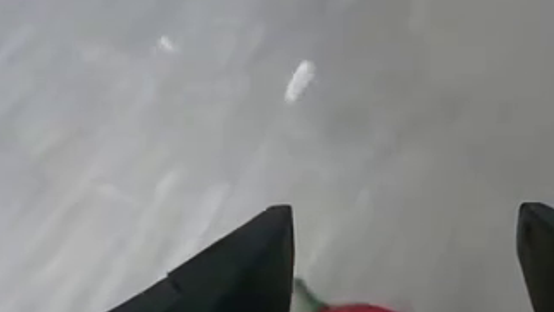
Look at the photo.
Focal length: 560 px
- How far is the spot at pixel x=184, y=146 from me, looking through this camera?
Options: 16.6 cm | 9.5 cm
- 16.6 cm
- How far is the spot at pixel x=477, y=36 from the spot at pixel x=313, y=268?
Options: 6.9 cm | 9.8 cm
- 9.8 cm
- Of the spot at pixel x=313, y=268 and the spot at pixel x=499, y=60, which sits deeper in the scene?
Options: the spot at pixel x=313, y=268 | the spot at pixel x=499, y=60
- the spot at pixel x=499, y=60
- How far into the scene is the spot at pixel x=362, y=31, counting from the camera?
Options: 12.0 cm | 18.3 cm | 7.9 cm | 28.0 cm
- 18.3 cm
- What's the as-the-crow-flies distance from the spot at pixel x=184, y=146 to the spot at pixel x=0, y=45?
Options: 6.4 cm | 3.3 cm | 1.7 cm
- 6.4 cm
- Does the gap between the lens and the spot at pixel x=477, y=36 exceed 30 cm?
Options: Yes | No
- No
